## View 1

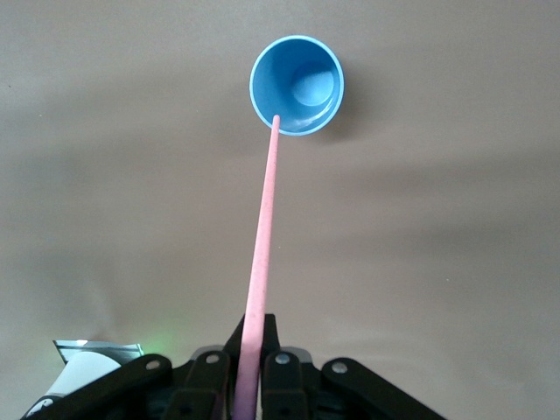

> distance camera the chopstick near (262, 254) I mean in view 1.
16.7 centimeters
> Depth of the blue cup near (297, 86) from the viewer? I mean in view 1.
37.4 centimeters
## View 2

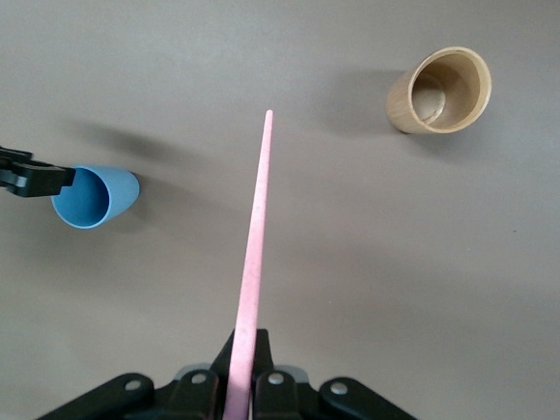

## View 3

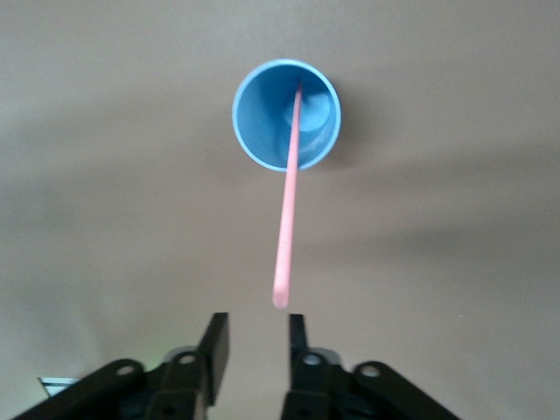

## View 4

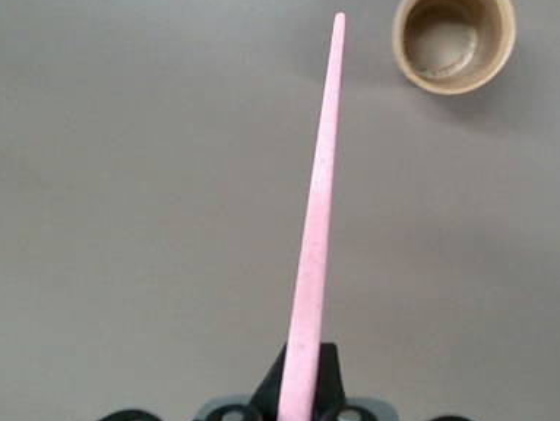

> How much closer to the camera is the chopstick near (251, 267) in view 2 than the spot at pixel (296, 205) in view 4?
36.9 centimeters
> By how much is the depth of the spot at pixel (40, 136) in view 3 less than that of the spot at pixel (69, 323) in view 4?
18.8 centimeters
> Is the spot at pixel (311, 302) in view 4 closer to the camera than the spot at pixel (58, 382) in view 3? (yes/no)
yes
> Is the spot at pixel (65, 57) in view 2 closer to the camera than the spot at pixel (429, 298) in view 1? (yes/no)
no
